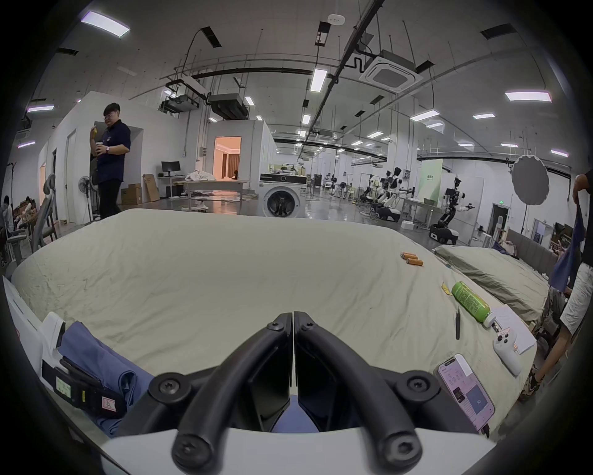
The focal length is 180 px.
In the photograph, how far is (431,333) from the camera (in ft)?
0.860

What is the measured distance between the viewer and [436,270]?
21.61 inches

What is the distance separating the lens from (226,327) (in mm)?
273

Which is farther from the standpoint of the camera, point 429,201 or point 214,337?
point 429,201

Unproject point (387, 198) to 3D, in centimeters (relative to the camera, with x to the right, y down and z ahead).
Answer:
(272.8, -119.2, 474.3)

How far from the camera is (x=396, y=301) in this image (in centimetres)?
37.4

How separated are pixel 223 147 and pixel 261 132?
1.825 m

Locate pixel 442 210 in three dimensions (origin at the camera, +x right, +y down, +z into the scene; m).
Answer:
(3.950, -0.739, 3.637)

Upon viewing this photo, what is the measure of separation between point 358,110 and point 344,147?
2.182 meters

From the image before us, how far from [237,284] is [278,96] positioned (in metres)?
9.008

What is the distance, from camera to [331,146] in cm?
717.1

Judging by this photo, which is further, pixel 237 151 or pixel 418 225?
pixel 237 151

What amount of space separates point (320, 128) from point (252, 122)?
11.009ft

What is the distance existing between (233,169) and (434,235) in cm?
754.5

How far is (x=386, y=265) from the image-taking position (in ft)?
1.843

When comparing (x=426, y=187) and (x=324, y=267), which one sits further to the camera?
(x=426, y=187)

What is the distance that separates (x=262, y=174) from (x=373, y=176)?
664.3 centimetres

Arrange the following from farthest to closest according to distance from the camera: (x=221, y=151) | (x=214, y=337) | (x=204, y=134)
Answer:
(x=221, y=151) → (x=204, y=134) → (x=214, y=337)

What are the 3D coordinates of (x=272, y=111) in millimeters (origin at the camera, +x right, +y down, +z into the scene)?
(-1163, -6015, 6931)

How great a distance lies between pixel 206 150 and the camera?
20.107 feet

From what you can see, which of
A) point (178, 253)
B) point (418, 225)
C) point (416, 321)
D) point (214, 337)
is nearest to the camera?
point (214, 337)

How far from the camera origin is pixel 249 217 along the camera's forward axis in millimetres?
1019

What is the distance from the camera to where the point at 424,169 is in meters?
4.412
